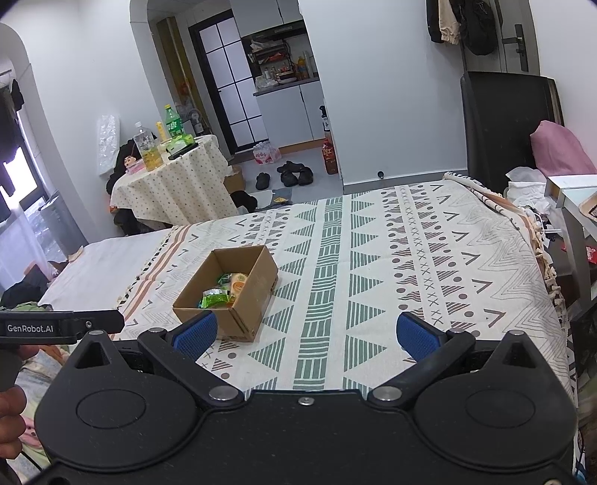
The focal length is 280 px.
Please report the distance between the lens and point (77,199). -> Estimated at 1400 millimeters.
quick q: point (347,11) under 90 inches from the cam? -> Yes.
